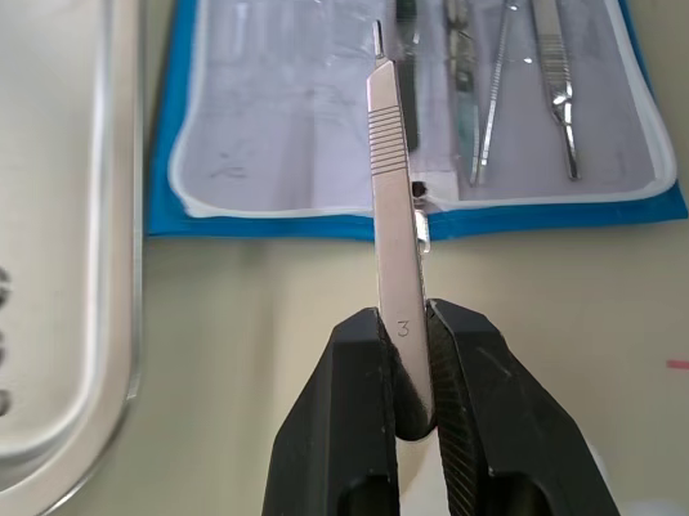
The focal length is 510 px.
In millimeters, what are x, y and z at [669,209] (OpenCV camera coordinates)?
(107, -16, 164)

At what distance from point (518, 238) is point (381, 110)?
71 mm

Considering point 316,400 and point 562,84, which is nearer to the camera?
point 316,400

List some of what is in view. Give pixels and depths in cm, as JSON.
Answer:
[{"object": "flat scalpel handle", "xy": [394, 232], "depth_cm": 10.1}]

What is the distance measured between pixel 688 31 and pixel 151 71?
0.206 metres

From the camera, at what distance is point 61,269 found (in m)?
0.169

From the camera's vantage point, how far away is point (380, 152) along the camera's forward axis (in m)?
0.114

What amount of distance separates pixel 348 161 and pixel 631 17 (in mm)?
128

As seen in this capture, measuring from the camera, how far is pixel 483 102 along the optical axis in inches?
7.08

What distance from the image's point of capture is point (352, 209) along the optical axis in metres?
0.165

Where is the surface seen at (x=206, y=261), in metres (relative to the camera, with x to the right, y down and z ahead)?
(-0.045, 0.001, 0.167)

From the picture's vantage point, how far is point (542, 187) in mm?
168

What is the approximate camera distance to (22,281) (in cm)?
17.1

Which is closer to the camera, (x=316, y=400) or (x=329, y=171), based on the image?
(x=316, y=400)

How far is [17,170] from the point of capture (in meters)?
0.186

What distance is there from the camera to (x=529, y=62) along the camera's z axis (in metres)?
0.184

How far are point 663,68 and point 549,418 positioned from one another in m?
0.179
